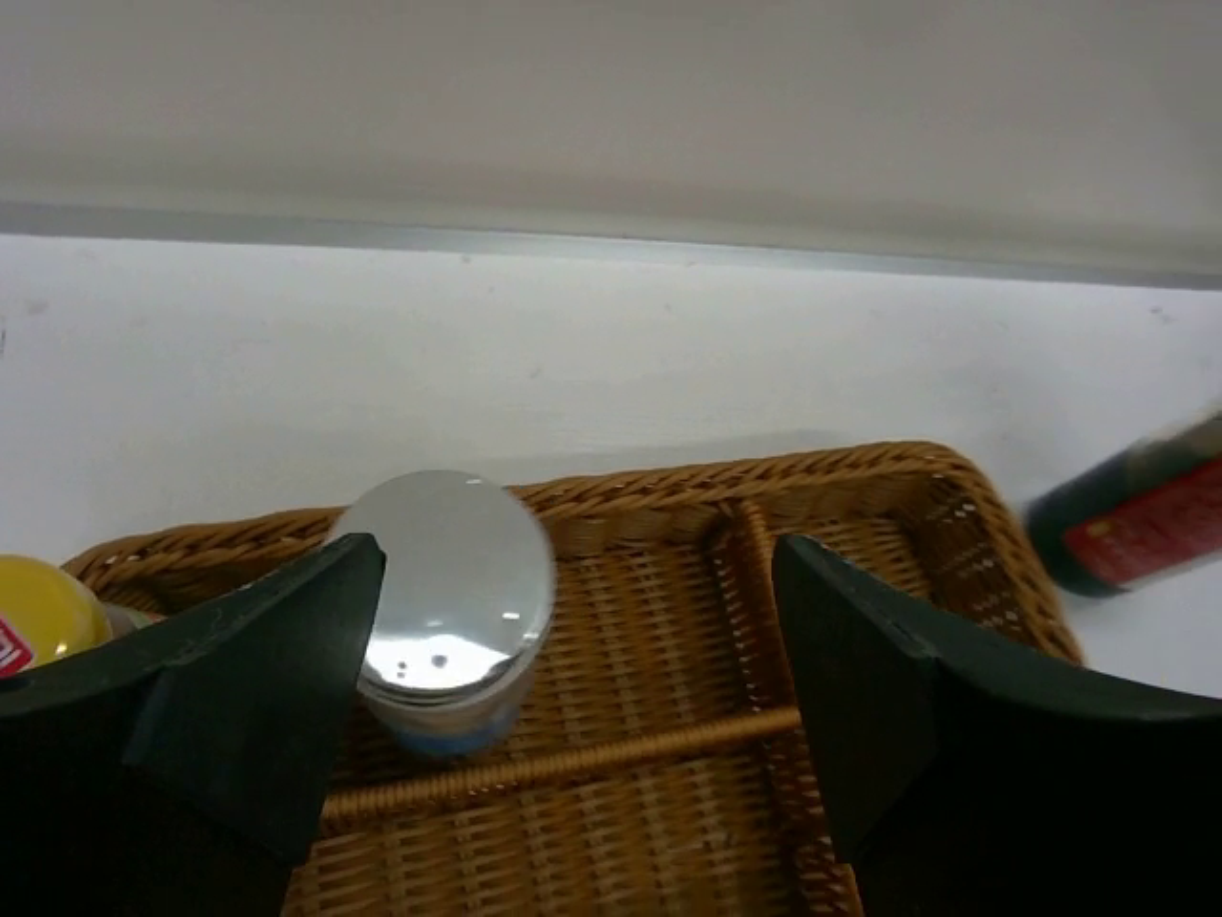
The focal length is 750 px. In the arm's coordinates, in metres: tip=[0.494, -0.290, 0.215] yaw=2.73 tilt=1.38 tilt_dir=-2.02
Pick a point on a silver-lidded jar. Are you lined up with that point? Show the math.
Silver-lidded jar: pixel (468, 583)
Where the gripper would land, going straight down: (545, 610)
Gap right in the image ≈ -0.020 m
Gap up in the image ≈ 0.006 m
Image right, in the arm's axes = (cos(yaw), sin(yaw)) = (cos(2.73), sin(2.73)) = (-0.916, 0.400)
Image up, in the arm's axes = (-sin(yaw), cos(yaw)) = (-0.400, -0.916)
Move = gap right × image right + gap up × image up = -0.020 × (-0.916, 0.400) + 0.006 × (-0.400, -0.916) = (0.016, -0.013) m
Target = tip + move = (0.494, -0.290) + (0.016, -0.013) = (0.510, -0.303) m
Length of the move = √(0.016² + (-0.013)²) = 0.021 m
Lined up (within 0.02 m)? 0.021 ≥ 0.02, so no
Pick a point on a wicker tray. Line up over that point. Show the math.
Wicker tray: pixel (646, 788)
Where the gripper would land, going straight down: (545, 610)
Gap right in the image ≈ 0.065 m
Gap up in the image ≈ -0.026 m
Image right, in the arm's axes = (cos(yaw), sin(yaw)) = (cos(2.73), sin(2.73)) = (-0.916, 0.400)
Image up, in the arm's axes = (-sin(yaw), cos(yaw)) = (-0.400, -0.916)
Move = gap right × image right + gap up × image up = 0.065 × (-0.916, 0.400) + (-0.026) × (-0.400, -0.916) = (-0.049, 0.050) m
Target = tip + move = (0.494, -0.290) + (-0.049, 0.050) = (0.445, -0.240) m
Length of the move = √((-0.049)² + 0.050²) = 0.070 m
Already lined up (within 0.02 m)? 0.070 ≥ 0.02, so no
